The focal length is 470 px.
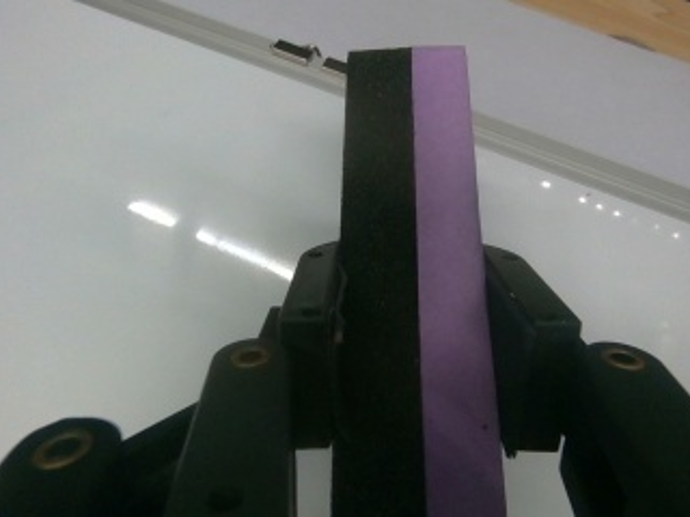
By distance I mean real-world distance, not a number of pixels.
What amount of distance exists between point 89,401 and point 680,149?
274 millimetres

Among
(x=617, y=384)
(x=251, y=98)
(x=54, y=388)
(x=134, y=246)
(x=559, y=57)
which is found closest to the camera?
(x=617, y=384)

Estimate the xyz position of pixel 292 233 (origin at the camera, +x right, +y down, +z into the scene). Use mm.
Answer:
(-20, -9, 180)

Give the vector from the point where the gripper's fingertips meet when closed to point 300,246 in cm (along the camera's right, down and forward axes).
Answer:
(-2.9, -1.3, 6.6)

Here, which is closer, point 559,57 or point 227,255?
point 227,255

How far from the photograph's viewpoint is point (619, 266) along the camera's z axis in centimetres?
18.3

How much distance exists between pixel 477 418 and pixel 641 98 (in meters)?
0.233

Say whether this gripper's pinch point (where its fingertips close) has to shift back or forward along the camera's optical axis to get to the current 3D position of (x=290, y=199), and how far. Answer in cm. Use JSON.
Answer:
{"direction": "forward", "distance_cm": 7.5}

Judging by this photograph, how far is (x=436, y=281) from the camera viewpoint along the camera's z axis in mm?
92

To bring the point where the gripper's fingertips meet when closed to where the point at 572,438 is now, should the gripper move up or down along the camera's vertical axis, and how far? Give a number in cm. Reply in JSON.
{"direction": "down", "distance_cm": 1.9}

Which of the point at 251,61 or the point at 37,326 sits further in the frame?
the point at 251,61

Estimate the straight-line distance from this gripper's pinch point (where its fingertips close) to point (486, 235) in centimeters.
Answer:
8.7

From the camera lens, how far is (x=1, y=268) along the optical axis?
0.168 m

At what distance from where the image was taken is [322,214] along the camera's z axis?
0.184 m

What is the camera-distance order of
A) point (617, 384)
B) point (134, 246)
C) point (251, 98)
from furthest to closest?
point (251, 98), point (134, 246), point (617, 384)

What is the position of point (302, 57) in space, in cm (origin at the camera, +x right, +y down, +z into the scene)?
(-1.9, -9.4, 21.9)

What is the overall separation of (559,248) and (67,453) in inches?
6.95

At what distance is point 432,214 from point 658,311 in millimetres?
132

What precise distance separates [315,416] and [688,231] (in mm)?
192

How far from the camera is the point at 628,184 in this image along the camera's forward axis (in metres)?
0.200

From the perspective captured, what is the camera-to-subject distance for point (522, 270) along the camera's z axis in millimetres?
90

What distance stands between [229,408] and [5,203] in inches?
6.62

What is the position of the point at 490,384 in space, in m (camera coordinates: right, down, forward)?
(0.027, 0.023, 0.084)

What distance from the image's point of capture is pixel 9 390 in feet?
0.491

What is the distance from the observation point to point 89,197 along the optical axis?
0.598ft

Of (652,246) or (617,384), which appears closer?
(617,384)

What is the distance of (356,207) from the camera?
3.91 inches
